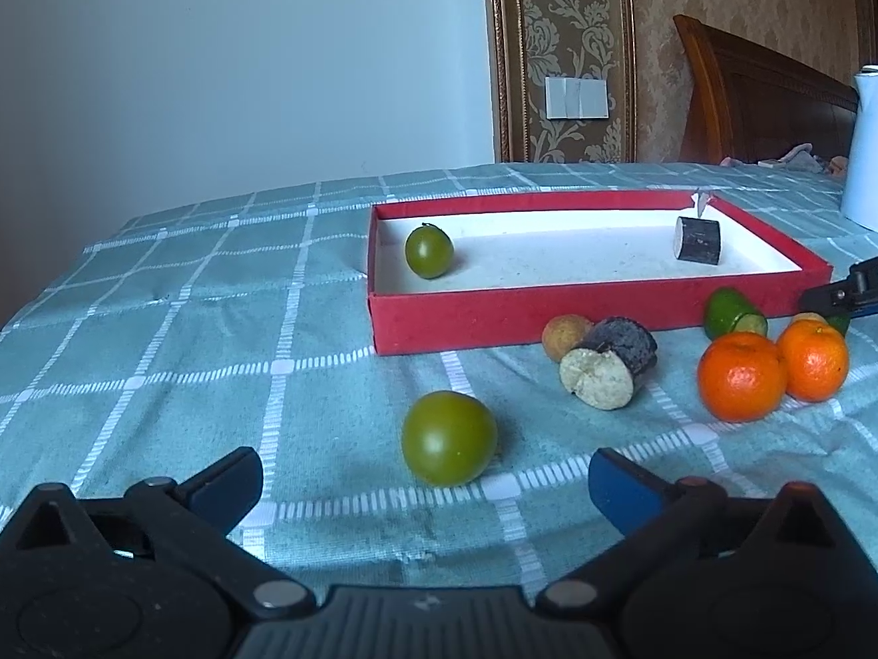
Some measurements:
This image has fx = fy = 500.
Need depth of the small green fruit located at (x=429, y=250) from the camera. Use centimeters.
About 32.0 cm from the camera.
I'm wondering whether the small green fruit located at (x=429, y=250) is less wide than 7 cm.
Yes
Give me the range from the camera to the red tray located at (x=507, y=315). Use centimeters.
Depth: 24.5 cm.
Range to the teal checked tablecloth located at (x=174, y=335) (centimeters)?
That's 29.1 cm.
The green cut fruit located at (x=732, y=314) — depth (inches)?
Maybe 8.9 in.
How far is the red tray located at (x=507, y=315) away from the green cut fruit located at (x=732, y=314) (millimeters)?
They're about 122 mm apart.
